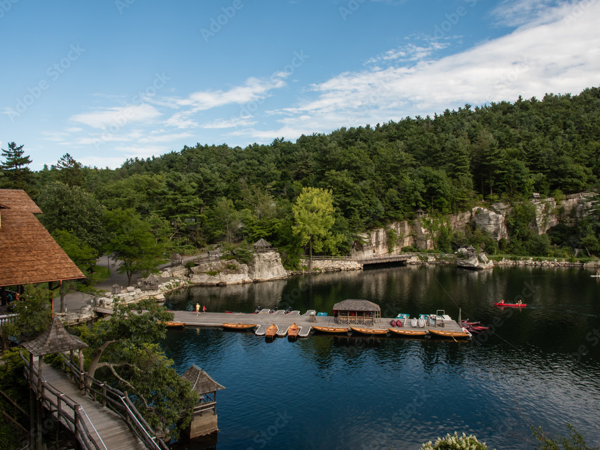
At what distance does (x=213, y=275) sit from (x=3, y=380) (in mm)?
35974

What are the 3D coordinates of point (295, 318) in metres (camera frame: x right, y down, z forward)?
(-0.44, 9.01, 36.36)

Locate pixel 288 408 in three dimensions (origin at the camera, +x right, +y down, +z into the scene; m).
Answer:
(-0.65, 10.54, 21.63)

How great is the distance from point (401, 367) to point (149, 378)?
17.4 metres

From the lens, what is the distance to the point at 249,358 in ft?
93.3

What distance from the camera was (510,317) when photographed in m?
36.0

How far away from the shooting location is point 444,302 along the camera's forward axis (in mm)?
41207

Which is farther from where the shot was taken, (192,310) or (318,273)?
(318,273)

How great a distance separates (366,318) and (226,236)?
36.1 meters

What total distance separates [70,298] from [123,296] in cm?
492

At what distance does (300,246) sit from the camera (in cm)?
6039

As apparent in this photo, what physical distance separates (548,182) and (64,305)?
8261cm

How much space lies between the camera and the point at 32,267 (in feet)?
55.5

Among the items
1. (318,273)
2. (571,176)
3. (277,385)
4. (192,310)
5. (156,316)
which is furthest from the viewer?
(571,176)

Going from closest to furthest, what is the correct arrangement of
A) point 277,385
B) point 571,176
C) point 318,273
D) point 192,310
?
1. point 277,385
2. point 192,310
3. point 318,273
4. point 571,176

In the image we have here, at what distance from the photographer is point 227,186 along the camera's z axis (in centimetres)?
7064

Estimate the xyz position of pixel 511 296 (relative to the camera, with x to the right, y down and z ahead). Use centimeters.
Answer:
(2442, 829, 4289)

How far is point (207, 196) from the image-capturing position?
226 feet

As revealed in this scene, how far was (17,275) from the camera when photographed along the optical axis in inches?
638

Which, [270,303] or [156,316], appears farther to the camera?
[270,303]

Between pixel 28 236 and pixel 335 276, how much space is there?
4381 centimetres

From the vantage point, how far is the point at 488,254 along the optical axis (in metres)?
67.7
